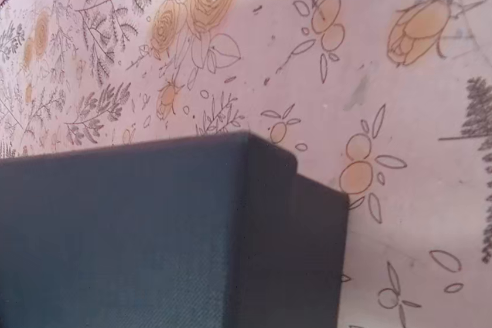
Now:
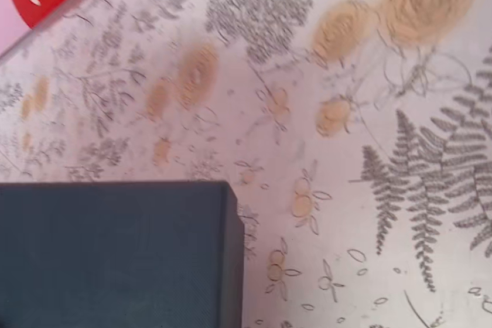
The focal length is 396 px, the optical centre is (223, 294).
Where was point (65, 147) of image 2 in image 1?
[64, 99]
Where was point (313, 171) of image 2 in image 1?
[378, 124]
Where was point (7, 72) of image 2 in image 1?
[10, 12]
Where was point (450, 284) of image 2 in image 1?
out of view
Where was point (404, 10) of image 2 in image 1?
out of view
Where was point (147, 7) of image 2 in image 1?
out of view
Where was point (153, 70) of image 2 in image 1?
out of view
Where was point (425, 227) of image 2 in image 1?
out of view
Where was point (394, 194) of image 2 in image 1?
out of view
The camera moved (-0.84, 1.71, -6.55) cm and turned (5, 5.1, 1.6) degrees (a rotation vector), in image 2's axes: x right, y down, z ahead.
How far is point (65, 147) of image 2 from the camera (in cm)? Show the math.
In image 1: (64, 99)
Lens distortion: small, but non-square pixels can throw off triangulation
Estimated depth ~ 40.3 cm
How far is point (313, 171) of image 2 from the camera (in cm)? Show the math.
In image 1: (378, 124)
Lens distortion: small, but non-square pixels can throw off triangulation
Estimated depth ~ 21.0 cm
